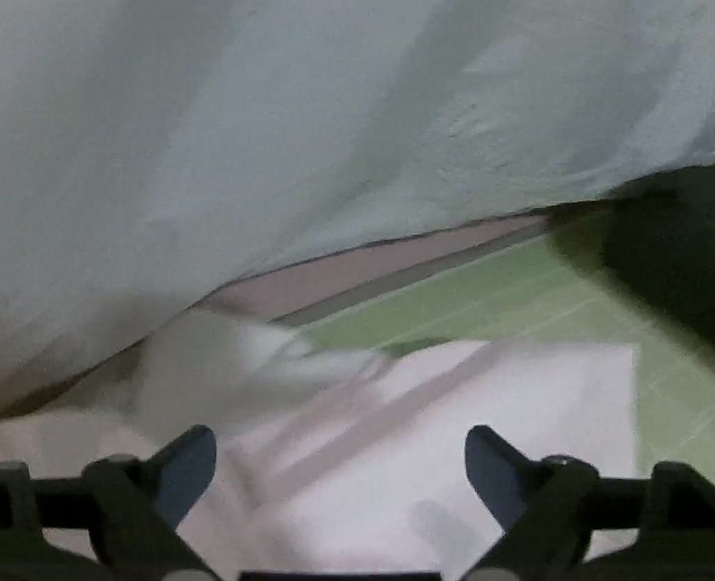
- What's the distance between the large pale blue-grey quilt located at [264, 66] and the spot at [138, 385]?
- 0.203 metres
